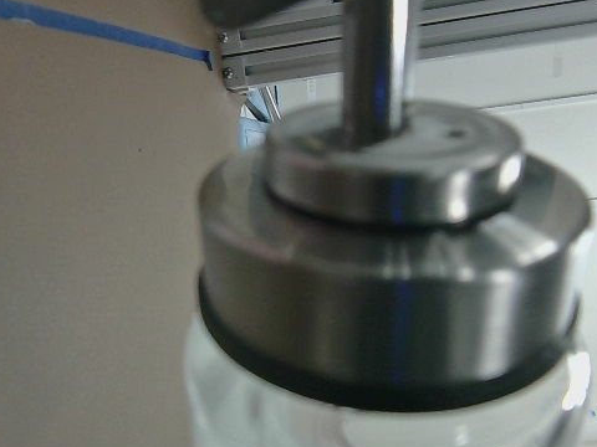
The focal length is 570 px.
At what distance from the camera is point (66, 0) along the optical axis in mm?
320

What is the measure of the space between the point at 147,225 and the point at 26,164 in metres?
0.119

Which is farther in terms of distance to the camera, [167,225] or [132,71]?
[167,225]

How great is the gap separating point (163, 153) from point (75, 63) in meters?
0.109

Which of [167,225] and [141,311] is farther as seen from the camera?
[167,225]

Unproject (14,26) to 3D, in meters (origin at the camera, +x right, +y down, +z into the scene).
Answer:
(-0.133, -0.092, 0.274)

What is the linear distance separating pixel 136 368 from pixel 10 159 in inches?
5.87

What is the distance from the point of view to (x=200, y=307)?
34.4 centimetres

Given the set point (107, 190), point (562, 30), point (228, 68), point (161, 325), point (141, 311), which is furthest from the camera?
point (228, 68)

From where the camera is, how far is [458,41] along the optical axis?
1.673ft

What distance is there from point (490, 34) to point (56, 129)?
374 millimetres

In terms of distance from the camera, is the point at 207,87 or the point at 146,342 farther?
the point at 207,87

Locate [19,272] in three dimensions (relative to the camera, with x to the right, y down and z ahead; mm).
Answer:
(-125, 22, 259)

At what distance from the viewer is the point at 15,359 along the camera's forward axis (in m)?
0.249

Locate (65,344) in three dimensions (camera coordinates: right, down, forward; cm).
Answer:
(-11.5, 6.0, 28.4)

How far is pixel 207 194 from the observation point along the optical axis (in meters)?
0.404

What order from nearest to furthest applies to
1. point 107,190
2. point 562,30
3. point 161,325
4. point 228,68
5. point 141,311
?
1. point 107,190
2. point 141,311
3. point 161,325
4. point 562,30
5. point 228,68

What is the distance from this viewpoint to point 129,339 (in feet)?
1.131

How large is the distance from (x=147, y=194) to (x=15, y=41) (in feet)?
0.447

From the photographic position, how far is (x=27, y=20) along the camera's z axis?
285 millimetres

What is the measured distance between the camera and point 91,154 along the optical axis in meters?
0.326

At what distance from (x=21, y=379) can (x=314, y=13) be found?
15.85 inches

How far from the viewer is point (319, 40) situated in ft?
1.749
